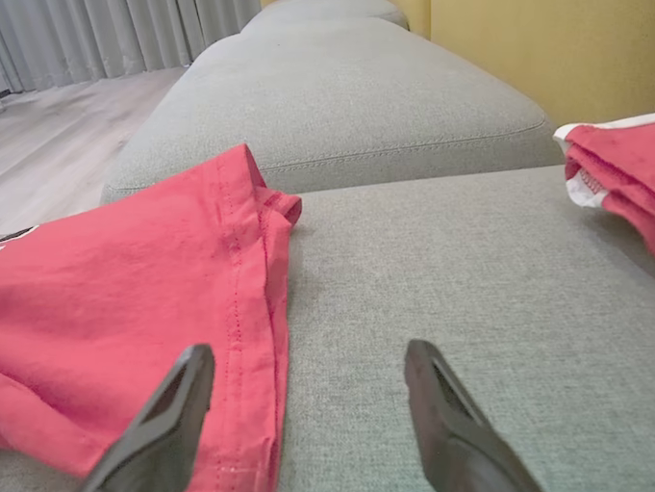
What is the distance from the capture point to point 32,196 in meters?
1.54

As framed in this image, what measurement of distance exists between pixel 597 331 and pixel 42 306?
22.2 cm

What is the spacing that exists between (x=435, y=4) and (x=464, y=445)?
144.6 cm

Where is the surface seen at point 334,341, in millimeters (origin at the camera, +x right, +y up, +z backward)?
(3, -38, -187)

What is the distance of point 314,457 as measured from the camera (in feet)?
0.46

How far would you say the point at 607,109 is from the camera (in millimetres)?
530

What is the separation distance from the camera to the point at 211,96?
707 mm

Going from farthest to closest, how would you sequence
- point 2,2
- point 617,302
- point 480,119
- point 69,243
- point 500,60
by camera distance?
1. point 2,2
2. point 500,60
3. point 480,119
4. point 69,243
5. point 617,302

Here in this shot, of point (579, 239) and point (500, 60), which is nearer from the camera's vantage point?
point (579, 239)

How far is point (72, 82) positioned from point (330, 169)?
3640 mm

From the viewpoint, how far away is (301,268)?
23.9cm

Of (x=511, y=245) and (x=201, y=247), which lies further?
(x=511, y=245)

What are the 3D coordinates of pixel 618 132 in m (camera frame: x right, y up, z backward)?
(0.148, 0.057, -0.257)

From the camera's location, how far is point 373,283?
22.1 centimetres

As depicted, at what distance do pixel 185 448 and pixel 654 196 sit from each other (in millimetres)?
208

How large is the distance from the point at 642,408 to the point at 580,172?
144 mm

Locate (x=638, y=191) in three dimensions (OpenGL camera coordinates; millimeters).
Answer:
(130, 22, -209)

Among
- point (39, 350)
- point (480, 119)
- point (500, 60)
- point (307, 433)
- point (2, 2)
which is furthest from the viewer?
point (2, 2)

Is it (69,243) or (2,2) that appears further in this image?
(2,2)

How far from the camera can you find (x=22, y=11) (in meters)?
3.29

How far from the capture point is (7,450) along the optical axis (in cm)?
15.2

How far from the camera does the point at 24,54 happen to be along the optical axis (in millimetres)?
3402

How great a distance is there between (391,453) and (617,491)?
0.204 ft
